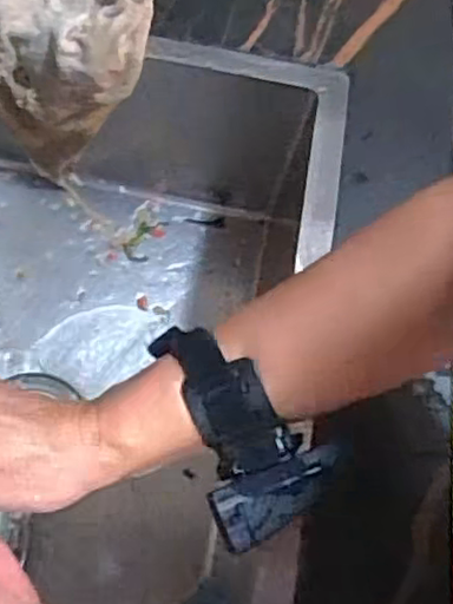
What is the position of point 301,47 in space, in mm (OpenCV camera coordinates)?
(64, -219, 634)

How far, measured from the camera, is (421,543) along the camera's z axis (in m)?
0.48

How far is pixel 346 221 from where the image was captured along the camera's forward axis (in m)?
0.56

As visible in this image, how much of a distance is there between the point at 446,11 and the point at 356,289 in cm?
47.0

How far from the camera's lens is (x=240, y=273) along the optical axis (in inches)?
29.90

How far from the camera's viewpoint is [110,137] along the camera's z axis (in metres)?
0.75

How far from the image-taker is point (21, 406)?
36.4 cm

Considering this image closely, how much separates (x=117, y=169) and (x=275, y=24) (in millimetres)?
231

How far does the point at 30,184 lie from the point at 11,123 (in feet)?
0.30

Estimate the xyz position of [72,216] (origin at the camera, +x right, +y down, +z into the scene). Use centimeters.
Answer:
(-16.2, -9.0, 76.7)

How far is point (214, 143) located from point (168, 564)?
389mm

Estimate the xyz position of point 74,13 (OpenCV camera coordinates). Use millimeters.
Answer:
(-128, -246, 599)

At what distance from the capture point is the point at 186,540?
661 mm

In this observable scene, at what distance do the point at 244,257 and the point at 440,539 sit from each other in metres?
0.35

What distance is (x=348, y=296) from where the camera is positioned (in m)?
0.35

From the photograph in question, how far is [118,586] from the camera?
2.069ft

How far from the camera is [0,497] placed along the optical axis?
0.34 m

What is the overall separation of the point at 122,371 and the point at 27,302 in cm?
11.3
